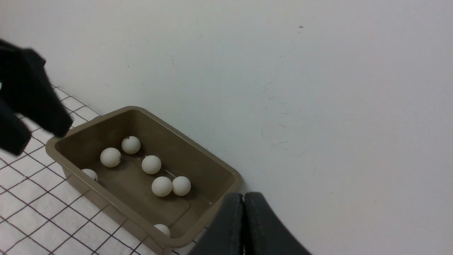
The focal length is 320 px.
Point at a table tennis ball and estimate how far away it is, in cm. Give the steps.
Position in the image: (110, 155)
Edge pixels: (100, 157), (120, 157)
Size in pixels = 120 - 100 = 20 px
Real size ≈ 3.8 cm
Distance from the camera = focal length × real size / size in pixels = 320 × 3.8 / 20 = 60.8 cm
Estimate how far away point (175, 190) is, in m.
0.651
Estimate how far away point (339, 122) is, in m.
0.513
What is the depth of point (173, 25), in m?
0.588
